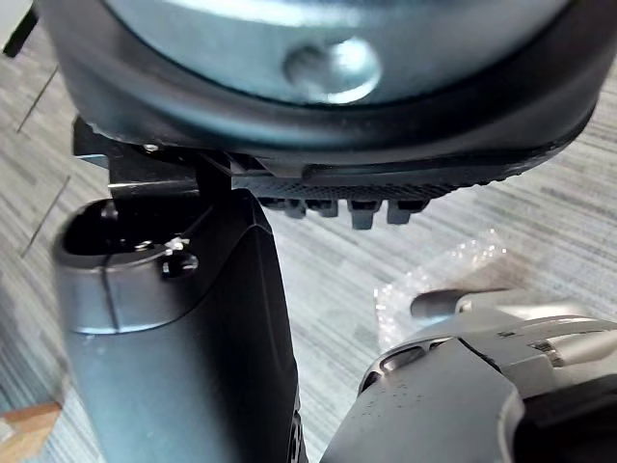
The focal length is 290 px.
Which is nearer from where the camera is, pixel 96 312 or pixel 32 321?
pixel 96 312

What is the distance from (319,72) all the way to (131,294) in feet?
0.149

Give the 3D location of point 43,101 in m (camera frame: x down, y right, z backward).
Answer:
(-0.467, -0.949, -1.007)

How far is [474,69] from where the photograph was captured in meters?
0.049

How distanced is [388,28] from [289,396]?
0.082 meters

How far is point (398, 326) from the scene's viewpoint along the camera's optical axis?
578 mm

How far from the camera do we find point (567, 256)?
19.82 inches

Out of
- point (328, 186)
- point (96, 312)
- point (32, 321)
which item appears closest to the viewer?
point (96, 312)

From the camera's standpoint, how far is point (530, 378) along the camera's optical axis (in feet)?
0.216

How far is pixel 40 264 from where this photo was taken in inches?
38.03

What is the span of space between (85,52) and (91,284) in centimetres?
3.7

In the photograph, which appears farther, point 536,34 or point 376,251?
point 376,251

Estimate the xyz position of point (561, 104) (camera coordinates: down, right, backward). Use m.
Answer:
(-0.025, 0.047, -0.055)

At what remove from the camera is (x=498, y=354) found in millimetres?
75

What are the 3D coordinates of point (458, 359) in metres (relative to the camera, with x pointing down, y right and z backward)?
(0.029, 0.034, -0.069)

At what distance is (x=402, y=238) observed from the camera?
1.921 ft

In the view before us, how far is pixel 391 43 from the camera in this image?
1.72 inches

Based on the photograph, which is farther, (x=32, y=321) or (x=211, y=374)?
(x=32, y=321)

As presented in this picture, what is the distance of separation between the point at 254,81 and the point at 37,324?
131.9 centimetres

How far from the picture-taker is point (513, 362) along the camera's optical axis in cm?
7.0

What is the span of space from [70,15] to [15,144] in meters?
1.496

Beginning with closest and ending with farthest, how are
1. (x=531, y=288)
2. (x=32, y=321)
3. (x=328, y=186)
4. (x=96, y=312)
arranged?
(x=96, y=312) → (x=328, y=186) → (x=531, y=288) → (x=32, y=321)

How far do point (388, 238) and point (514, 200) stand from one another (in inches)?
9.21
